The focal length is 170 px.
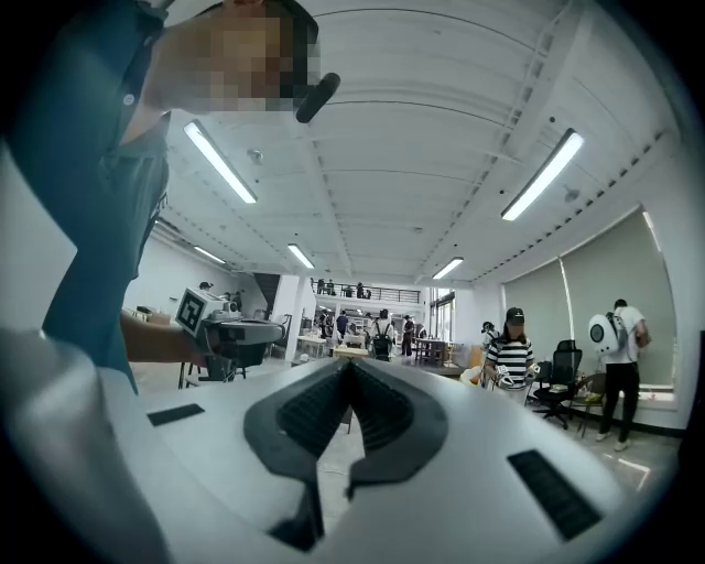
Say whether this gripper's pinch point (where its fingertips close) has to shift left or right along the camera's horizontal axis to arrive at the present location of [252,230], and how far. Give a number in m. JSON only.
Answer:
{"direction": "left", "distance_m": 2.105}

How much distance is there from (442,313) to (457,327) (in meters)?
1.733

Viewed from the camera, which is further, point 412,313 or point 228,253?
point 412,313

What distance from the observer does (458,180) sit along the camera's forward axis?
4.897 ft

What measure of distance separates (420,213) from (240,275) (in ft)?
21.015

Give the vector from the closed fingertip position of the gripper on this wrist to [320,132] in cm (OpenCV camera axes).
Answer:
(-30.4, -139.3, 111.5)

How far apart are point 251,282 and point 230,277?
0.813 m

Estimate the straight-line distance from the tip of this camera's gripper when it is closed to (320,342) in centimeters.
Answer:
445.6

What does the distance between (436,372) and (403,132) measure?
196.37 inches

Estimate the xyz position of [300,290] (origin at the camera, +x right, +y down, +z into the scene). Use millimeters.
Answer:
(-1634, 350, 4911)

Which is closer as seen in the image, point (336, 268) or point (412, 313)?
point (336, 268)

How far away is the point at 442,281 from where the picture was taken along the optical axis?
4.566m

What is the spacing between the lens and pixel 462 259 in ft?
8.447

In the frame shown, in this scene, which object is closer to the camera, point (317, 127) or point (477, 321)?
point (317, 127)

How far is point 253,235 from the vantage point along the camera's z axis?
129.50 inches

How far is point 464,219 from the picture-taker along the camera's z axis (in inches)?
79.69

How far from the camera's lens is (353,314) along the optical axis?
7445mm

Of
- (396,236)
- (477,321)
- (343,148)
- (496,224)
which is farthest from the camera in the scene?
(477,321)

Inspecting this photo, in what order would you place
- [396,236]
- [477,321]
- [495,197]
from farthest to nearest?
1. [477,321]
2. [396,236]
3. [495,197]

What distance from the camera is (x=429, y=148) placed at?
1228 millimetres

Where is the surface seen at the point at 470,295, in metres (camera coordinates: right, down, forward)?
(3.629, 0.529, 4.542)

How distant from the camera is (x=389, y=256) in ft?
11.970

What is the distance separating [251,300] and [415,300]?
23.386 feet

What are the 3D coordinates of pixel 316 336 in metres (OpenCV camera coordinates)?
(-1.066, 1.655, 4.556)

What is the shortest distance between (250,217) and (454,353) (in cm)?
645.9

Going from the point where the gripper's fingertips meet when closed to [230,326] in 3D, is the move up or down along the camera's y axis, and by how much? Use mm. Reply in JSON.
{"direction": "down", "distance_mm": 29}

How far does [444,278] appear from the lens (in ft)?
14.880
